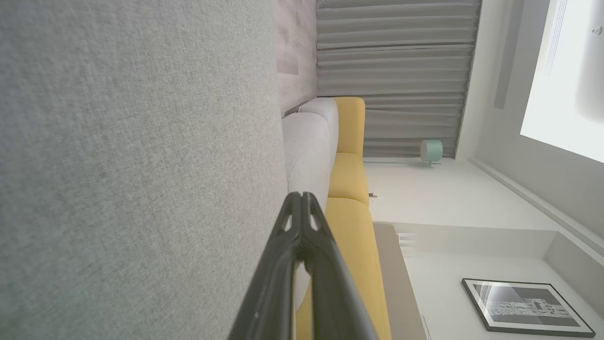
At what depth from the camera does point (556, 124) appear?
233.2cm

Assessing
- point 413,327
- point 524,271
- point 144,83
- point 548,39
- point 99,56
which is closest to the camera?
point 99,56

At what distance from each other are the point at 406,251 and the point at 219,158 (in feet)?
7.093

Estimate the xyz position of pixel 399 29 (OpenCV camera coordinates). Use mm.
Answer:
(1261, -1815, 3152)

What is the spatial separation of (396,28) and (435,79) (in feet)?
2.780

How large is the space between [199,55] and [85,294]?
0.512ft

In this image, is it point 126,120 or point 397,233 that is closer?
point 126,120

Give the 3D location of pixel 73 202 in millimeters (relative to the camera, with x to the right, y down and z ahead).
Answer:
(-96, 14, 96)

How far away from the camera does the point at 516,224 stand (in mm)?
1916

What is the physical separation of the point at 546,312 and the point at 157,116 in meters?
2.262

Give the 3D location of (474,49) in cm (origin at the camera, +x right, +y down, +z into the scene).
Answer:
(218.3, -152.6, 306.3)

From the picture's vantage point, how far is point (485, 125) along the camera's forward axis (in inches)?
128.91

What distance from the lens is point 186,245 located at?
0.522 ft

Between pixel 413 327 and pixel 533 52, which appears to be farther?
pixel 533 52

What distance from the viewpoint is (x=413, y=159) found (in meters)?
3.656

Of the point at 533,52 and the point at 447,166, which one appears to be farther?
the point at 447,166

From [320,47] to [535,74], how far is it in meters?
2.432

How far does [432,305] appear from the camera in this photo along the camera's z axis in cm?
152.7

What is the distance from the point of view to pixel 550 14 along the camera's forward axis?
2209mm

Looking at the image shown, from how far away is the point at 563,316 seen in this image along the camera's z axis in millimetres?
1370

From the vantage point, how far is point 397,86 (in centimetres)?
339.6

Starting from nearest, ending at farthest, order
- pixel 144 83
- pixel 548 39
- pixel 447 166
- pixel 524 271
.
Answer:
pixel 144 83, pixel 524 271, pixel 548 39, pixel 447 166

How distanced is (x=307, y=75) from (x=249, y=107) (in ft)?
8.738
